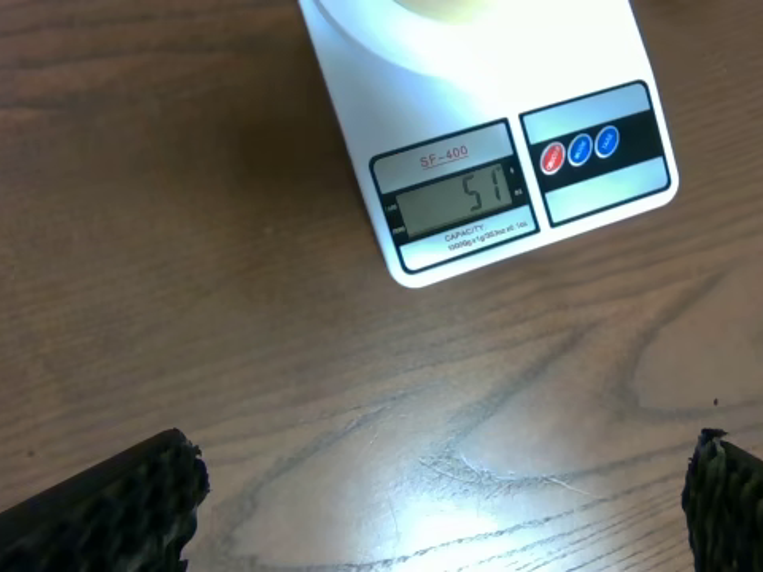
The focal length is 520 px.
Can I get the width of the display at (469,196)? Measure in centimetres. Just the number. 1.9
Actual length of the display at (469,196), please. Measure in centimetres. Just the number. 5.0
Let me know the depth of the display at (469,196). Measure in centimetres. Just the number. 23.9
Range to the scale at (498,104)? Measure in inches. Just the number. 9.3
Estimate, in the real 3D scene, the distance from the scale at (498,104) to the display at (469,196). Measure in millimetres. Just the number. 44
